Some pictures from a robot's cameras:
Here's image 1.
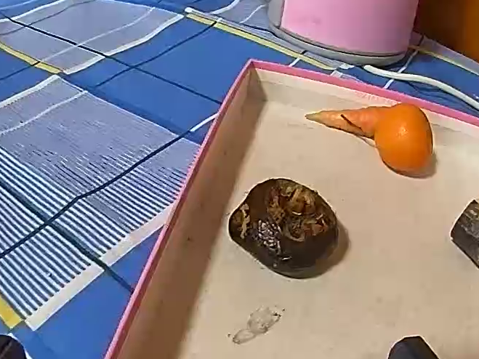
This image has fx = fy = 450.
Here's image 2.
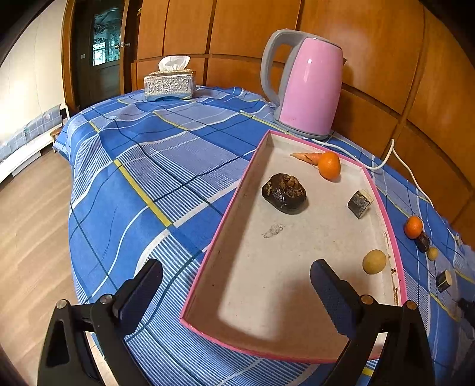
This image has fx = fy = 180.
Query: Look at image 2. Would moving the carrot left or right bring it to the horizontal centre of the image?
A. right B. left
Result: B.
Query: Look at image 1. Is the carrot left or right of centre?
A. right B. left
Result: A.
